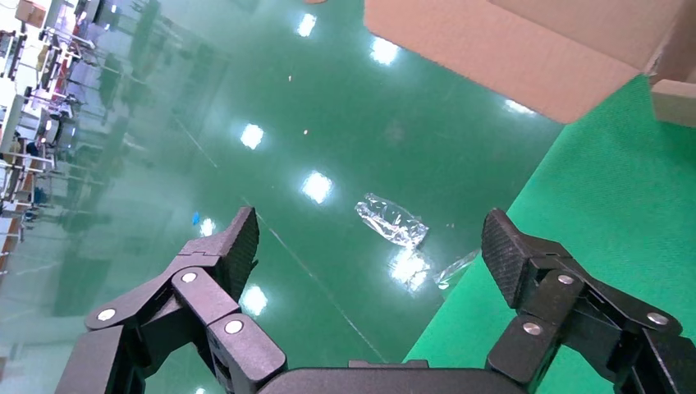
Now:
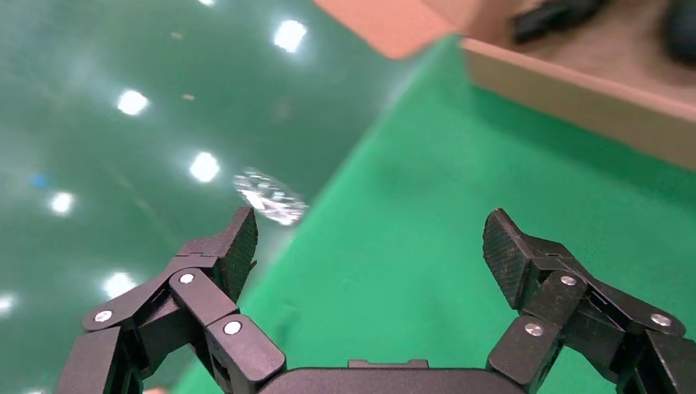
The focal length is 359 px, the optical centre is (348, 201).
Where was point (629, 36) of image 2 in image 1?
out of view
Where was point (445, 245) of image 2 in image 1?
hidden
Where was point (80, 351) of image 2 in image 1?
on the gripper
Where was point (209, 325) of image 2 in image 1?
on the gripper
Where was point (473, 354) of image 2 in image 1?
out of view
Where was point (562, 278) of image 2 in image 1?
on the gripper
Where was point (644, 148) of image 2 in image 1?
out of view
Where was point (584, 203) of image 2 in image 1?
out of view
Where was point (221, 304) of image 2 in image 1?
on the gripper
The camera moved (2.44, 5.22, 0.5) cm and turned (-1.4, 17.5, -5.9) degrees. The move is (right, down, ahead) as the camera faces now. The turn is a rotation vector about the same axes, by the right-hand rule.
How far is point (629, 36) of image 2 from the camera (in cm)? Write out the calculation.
In image 1: out of view, so can't triangulate
Estimated depth ~ 22.8 cm
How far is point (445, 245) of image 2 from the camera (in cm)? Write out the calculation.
In image 1: hidden, so can't triangulate
Estimated depth ~ 24.9 cm
